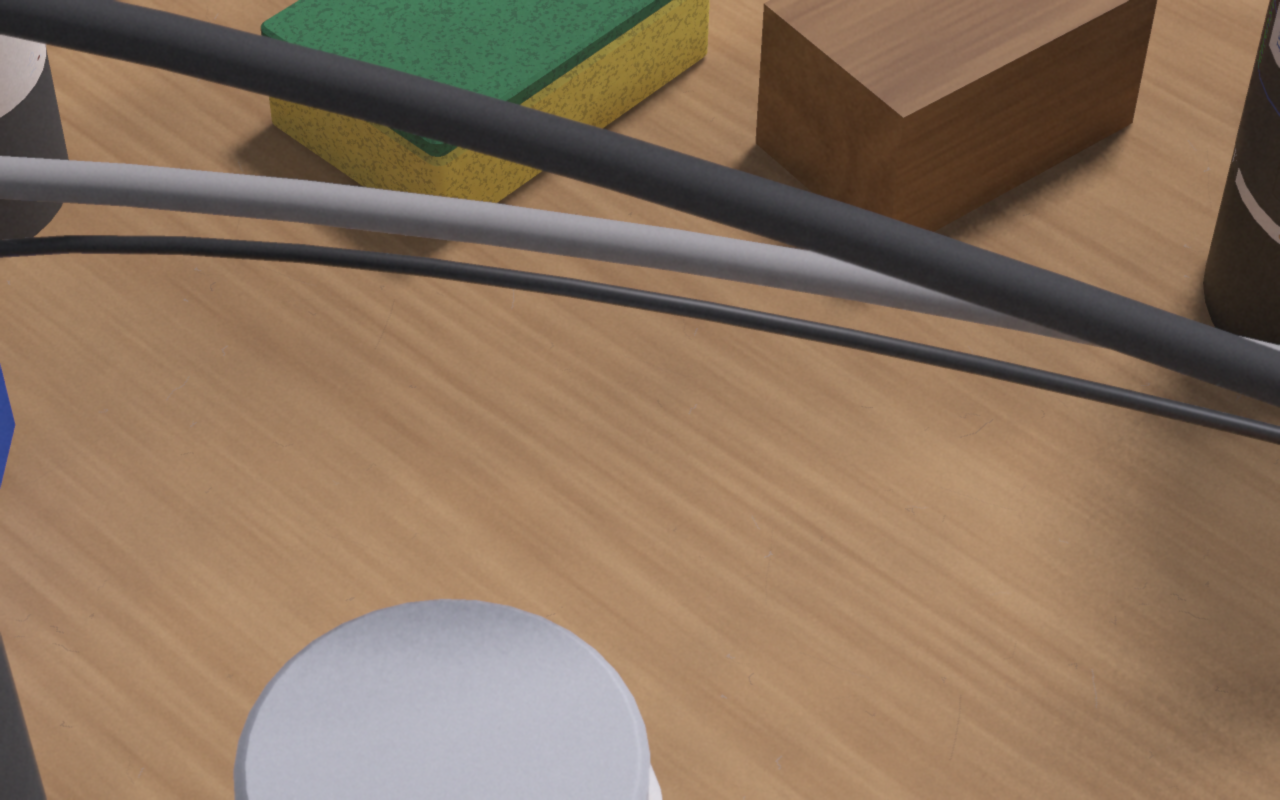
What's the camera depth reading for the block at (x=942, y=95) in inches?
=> 23.9in
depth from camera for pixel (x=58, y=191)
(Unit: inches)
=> 17.1in
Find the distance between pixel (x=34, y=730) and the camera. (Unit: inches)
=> 21.1in
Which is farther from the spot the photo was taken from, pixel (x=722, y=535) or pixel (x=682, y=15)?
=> Pixel (x=682, y=15)
